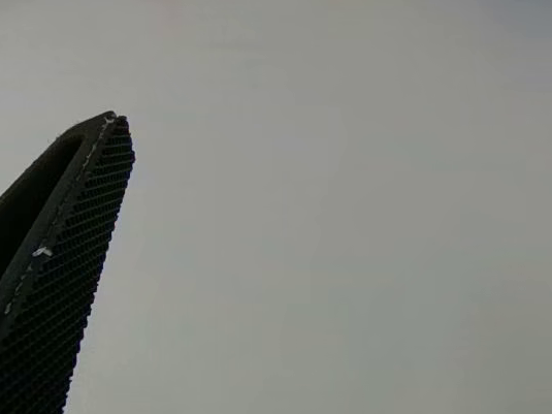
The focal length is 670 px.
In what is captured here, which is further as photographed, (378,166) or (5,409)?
(378,166)

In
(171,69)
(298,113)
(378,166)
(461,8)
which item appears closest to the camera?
(378,166)

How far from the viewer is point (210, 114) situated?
382mm

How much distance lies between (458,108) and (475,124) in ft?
0.06

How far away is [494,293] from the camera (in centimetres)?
26.9

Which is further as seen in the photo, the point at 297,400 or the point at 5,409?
the point at 297,400

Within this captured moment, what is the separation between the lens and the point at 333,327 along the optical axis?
26.5 centimetres

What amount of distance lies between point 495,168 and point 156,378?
18.6 cm

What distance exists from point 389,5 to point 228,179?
20.8 cm

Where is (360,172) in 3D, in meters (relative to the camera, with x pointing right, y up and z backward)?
(0.043, 0.017, -0.332)

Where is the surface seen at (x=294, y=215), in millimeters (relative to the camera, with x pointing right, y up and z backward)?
(9, -3, -315)

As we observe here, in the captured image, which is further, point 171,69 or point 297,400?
point 171,69

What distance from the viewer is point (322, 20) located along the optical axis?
45.5cm

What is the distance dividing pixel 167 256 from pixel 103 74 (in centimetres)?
17.0

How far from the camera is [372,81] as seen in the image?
394 millimetres

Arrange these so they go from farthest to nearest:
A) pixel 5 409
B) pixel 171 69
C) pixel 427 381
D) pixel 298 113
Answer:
1. pixel 171 69
2. pixel 298 113
3. pixel 427 381
4. pixel 5 409

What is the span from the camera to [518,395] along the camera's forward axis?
23.5cm

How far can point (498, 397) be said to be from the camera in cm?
23.5

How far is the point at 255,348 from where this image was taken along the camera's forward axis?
26.2 cm

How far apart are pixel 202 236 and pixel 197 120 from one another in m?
0.09

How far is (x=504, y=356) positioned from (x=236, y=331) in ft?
0.33

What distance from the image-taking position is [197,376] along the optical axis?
0.837 ft

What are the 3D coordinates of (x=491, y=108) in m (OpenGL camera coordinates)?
(0.120, 0.054, -0.363)
